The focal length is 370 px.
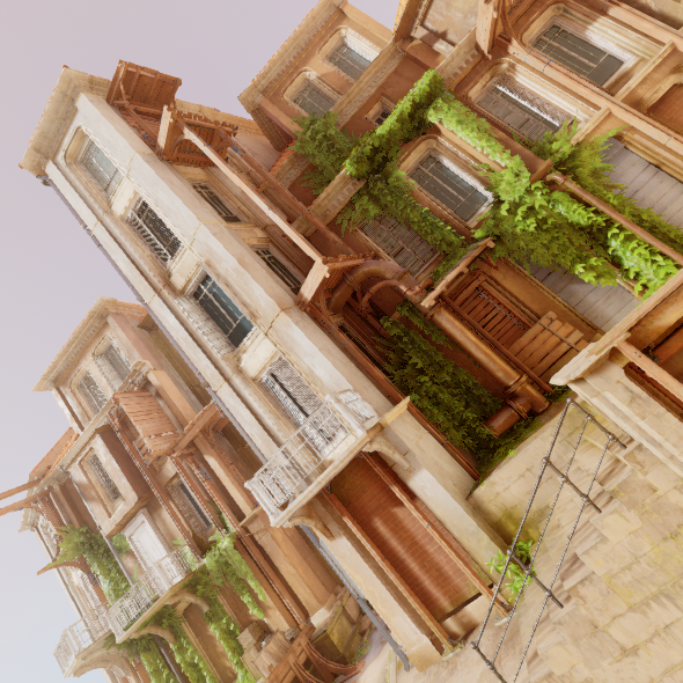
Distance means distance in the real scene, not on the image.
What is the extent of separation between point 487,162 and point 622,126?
3.45 metres

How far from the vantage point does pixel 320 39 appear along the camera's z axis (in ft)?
53.1

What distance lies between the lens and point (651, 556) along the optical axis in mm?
5116

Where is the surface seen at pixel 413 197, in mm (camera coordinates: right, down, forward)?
(2259, -4526, 11802)

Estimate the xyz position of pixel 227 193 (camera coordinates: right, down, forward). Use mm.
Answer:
(-4234, -5455, 13662)

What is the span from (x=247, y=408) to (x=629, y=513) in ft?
27.5

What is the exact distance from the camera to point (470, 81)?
11.8m

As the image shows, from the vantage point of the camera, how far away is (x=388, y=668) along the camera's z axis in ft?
31.4

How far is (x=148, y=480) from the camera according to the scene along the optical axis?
16071 mm

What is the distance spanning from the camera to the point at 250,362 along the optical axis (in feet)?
34.7

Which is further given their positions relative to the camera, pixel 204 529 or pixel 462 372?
pixel 204 529

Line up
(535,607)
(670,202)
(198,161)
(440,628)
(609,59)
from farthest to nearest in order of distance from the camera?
(198,161), (609,59), (670,202), (440,628), (535,607)

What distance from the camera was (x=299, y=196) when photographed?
51.2 ft

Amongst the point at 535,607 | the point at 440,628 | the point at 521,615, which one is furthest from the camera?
the point at 440,628

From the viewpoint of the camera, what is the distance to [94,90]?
44.7 feet

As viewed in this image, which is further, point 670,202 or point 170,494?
point 170,494

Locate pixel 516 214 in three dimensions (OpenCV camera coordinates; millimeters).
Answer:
(4907, -3552, 10621)

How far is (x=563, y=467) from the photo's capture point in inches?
299

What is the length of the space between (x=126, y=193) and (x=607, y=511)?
50.0 ft

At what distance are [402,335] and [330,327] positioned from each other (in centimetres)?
214

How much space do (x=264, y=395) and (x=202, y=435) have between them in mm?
6750

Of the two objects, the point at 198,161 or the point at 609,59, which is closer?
the point at 609,59

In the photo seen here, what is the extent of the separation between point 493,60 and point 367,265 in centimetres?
754
